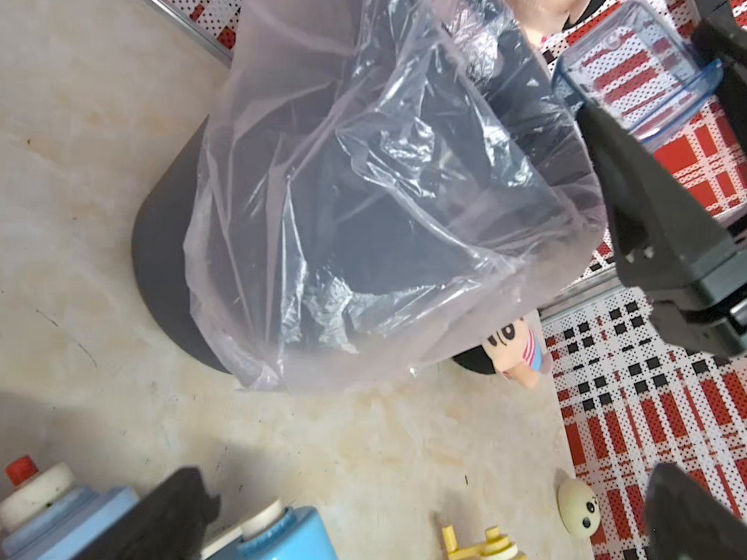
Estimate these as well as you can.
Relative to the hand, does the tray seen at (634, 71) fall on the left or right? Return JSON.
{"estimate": "right"}
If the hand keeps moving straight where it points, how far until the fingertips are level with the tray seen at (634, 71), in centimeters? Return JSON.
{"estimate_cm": 14.8}
